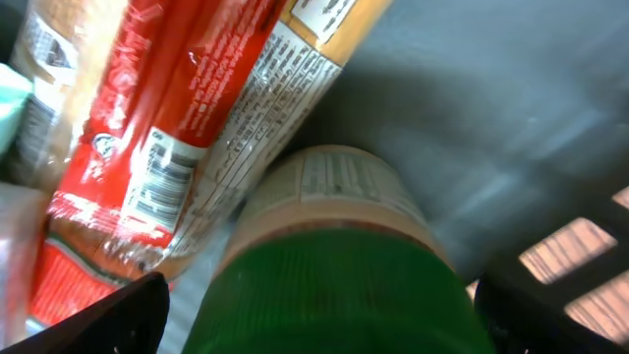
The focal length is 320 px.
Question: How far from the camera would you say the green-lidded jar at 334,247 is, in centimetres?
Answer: Seen from the camera, the green-lidded jar at 334,247 lies at a depth of 6.5 cm.

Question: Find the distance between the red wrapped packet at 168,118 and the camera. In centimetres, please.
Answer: Looking through the camera, the red wrapped packet at 168,118 is about 8.0 cm away.

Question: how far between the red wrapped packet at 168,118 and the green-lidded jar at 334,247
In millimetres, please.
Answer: The red wrapped packet at 168,118 and the green-lidded jar at 334,247 are 52 mm apart.

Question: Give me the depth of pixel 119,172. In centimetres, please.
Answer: From the viewpoint of this photo, pixel 119,172 is 8.8 cm away.

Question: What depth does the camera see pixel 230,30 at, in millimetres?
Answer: Pixel 230,30 is at a depth of 73 mm.

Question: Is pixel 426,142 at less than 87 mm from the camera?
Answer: no

